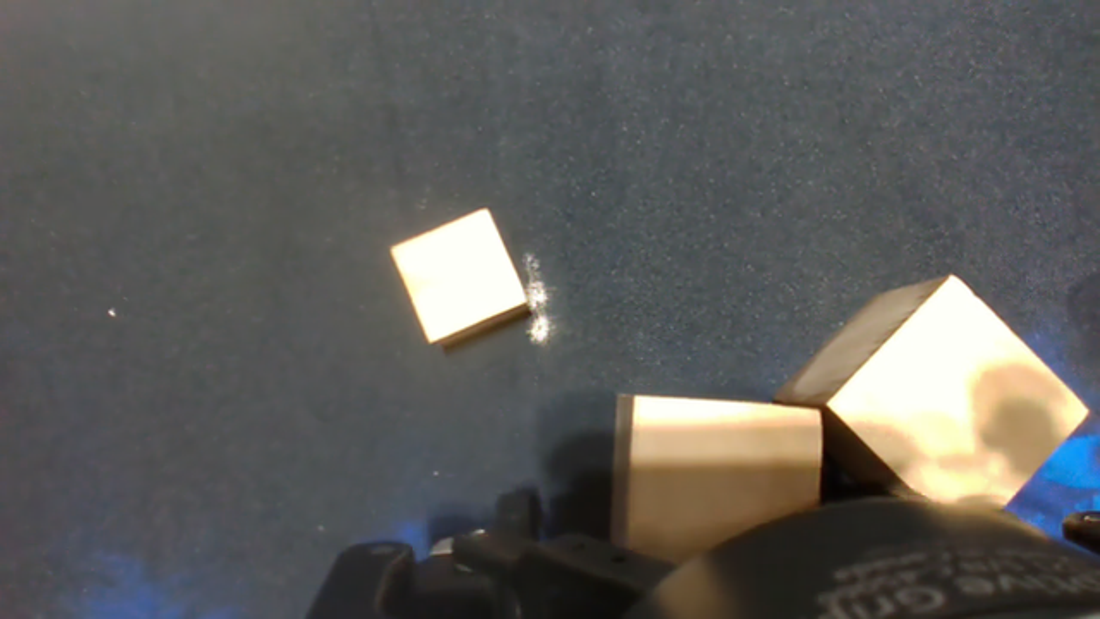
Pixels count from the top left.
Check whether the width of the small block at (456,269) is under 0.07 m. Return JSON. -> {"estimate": true}
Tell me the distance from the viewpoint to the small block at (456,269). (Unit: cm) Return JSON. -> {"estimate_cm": 22.0}
